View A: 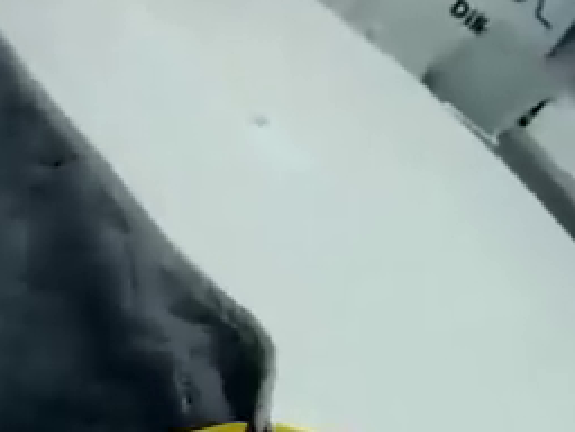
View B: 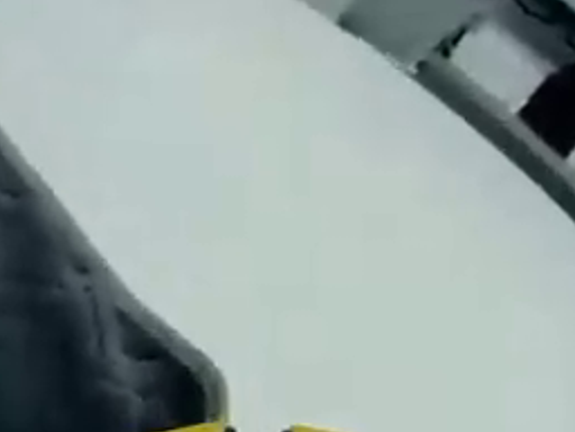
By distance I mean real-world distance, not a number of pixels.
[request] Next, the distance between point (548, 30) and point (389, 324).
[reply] 94.0 inches
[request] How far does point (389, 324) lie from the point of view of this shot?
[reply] 10.3 inches
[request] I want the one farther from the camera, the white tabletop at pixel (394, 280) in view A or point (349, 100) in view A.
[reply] point (349, 100) in view A
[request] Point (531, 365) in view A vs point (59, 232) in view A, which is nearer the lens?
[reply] point (59, 232) in view A
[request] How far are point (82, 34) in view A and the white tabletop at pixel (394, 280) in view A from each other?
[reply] 10.9 inches
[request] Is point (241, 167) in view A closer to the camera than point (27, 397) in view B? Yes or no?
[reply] no
